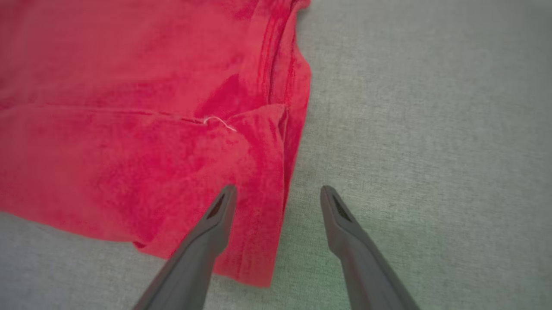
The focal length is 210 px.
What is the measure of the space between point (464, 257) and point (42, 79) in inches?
12.74

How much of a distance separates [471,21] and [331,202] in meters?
0.24

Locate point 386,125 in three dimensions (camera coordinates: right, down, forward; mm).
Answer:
(78, -21, 150)

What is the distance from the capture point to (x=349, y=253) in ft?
0.23

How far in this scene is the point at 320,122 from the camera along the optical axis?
0.15m

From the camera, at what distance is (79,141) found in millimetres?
140

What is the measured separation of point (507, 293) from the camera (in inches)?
4.76

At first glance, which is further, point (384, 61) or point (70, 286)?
point (384, 61)

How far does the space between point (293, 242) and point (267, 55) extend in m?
0.13

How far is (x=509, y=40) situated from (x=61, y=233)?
0.40 meters

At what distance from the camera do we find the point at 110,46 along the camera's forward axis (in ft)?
0.54

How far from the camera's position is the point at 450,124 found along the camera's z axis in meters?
0.15

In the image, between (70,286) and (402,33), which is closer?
(70,286)

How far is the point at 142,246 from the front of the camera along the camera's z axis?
125 mm

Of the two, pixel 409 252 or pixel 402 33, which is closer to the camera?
pixel 409 252

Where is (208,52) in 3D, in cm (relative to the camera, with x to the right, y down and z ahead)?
(-5.2, -7.9, 16.3)

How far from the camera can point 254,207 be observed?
12.3 centimetres

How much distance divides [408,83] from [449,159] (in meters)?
0.06

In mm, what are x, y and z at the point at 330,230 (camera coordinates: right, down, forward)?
(22, 31, 87)

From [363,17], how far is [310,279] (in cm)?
21.3

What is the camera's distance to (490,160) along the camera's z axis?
0.14 m
